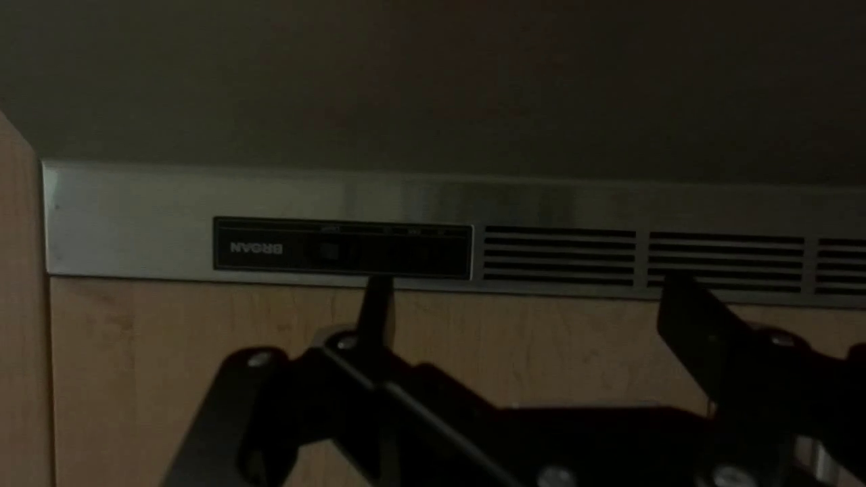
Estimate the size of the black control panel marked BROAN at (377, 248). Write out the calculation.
Actual span ≈ 14.4 cm
Endpoints: (213, 243), (471, 252)
Apparent span = √((471 − 213)² + (252 − 243)²) = 258 px
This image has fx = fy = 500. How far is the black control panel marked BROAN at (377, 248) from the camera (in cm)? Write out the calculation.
Depth = focal length × actual span ÷ apparent span = 500 × 14.4 ÷ 258 = 27.9 cm
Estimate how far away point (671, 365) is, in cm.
27.5
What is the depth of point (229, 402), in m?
0.09
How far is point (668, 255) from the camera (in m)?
0.27
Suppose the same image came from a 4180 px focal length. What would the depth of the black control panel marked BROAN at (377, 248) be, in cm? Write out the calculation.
Depth = focal length × actual span ÷ apparent span = 4180 × 14.4 ÷ 258 = 233.3 cm
